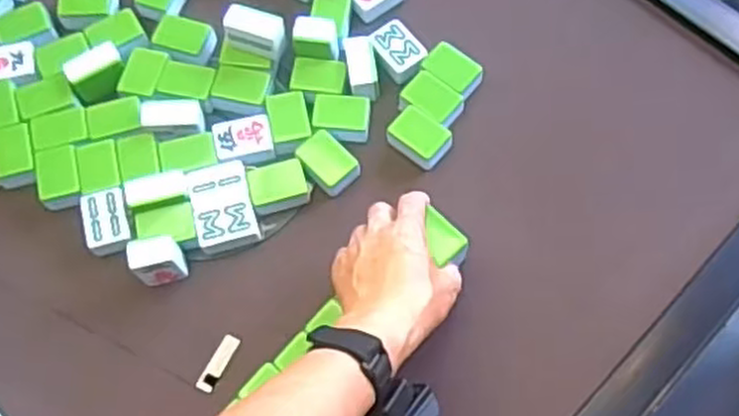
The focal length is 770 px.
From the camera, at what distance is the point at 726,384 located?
33.62 inches

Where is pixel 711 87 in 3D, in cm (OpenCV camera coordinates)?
(33.3, -11.7, 73.5)

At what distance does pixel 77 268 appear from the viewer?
2.314ft

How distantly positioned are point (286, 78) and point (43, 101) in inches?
8.88

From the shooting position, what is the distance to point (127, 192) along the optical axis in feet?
2.275

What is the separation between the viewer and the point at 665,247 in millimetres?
701

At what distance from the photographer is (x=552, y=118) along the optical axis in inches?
29.92

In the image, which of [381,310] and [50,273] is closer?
[381,310]

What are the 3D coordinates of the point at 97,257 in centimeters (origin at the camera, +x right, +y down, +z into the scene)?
(-24.1, 4.4, 69.9)

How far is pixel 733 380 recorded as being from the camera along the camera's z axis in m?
0.860

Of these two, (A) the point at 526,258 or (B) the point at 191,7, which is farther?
(B) the point at 191,7

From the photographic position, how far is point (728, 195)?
2.307 feet

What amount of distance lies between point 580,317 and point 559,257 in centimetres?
6.0

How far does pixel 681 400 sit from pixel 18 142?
729 mm

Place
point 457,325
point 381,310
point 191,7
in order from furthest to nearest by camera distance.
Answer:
point 191,7
point 457,325
point 381,310

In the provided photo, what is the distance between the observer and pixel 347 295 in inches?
22.88

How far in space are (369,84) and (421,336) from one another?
0.279 meters

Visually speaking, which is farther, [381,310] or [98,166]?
[98,166]

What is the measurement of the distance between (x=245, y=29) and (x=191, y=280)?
23.3 cm

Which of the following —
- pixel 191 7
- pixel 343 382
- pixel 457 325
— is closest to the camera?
pixel 343 382

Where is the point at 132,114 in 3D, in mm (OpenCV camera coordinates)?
(-216, -85, 724)

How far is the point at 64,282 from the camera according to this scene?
705mm

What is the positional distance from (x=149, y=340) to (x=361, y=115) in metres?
0.276
